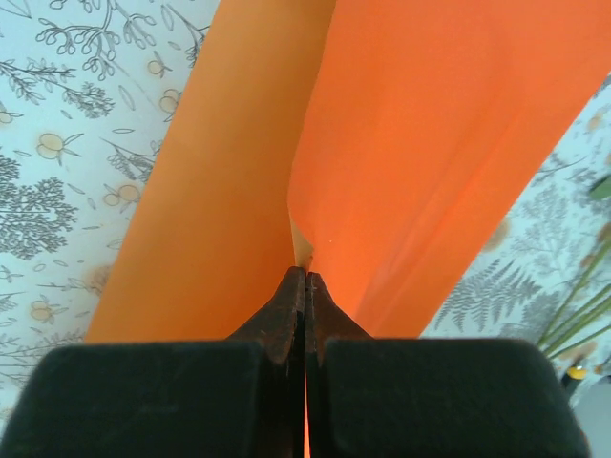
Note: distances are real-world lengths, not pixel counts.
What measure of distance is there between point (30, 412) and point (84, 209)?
22.7 cm

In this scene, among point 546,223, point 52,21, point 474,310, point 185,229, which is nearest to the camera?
point 52,21

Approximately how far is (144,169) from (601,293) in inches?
22.46

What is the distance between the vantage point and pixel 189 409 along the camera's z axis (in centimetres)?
3.0

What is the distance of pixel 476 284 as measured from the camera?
0.39 m

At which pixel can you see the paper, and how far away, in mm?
(420, 144), 256 mm

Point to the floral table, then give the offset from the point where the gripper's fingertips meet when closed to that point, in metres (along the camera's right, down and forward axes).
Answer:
(67, 144), offset (-0.132, -0.066, 0.057)

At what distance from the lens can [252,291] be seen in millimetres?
274

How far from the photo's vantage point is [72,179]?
21.6 cm

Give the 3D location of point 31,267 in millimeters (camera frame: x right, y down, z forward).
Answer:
(-170, 24, 233)

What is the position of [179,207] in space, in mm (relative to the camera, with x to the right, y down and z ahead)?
(-78, -14, 238)

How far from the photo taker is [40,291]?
0.24 meters

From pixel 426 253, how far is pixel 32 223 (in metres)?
0.29

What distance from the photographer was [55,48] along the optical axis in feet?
0.61

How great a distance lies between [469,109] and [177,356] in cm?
27.8

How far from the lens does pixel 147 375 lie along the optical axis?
1.25 inches

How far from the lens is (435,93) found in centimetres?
24.3

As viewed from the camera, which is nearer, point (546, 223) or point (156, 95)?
point (156, 95)

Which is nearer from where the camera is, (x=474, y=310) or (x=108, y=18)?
(x=108, y=18)
